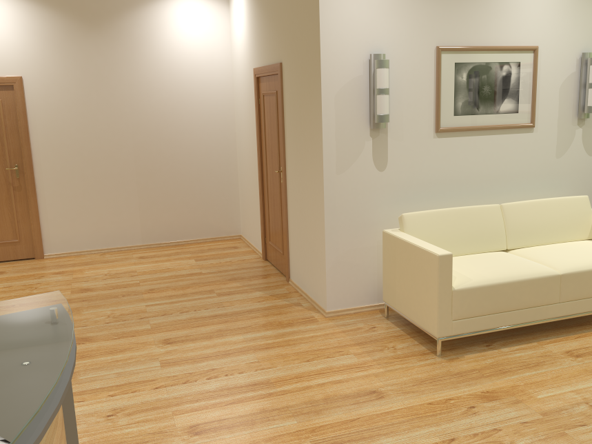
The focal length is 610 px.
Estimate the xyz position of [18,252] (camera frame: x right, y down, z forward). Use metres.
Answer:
(-3.27, 0.36, 7.30)

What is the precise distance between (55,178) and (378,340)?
15.1 feet

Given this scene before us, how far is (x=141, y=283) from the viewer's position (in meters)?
6.26

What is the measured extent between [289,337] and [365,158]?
155cm

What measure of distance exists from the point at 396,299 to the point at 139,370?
199 centimetres

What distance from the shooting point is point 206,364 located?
428 cm

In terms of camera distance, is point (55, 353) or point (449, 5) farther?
point (449, 5)

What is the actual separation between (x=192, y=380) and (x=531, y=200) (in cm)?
316

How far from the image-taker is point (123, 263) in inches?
278

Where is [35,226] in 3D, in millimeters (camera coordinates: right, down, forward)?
(-3062, 53, 7277)

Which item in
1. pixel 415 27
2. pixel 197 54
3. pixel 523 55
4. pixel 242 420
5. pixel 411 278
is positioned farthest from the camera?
pixel 197 54

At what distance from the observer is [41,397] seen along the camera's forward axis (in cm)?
146

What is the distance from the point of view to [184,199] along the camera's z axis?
7.77 m

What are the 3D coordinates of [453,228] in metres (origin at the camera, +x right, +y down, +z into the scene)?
(1.26, 0.05, 4.87)

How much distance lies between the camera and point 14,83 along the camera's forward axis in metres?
6.94

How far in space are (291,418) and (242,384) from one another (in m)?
0.56

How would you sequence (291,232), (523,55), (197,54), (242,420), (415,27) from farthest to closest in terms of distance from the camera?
(197,54), (291,232), (523,55), (415,27), (242,420)

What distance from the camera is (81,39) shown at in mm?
7083

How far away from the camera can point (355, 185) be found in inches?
196

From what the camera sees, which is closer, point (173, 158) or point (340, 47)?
point (340, 47)

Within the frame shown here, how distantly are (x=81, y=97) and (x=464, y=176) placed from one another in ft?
14.9

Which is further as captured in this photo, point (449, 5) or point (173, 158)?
point (173, 158)

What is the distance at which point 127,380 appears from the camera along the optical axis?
4.09 metres
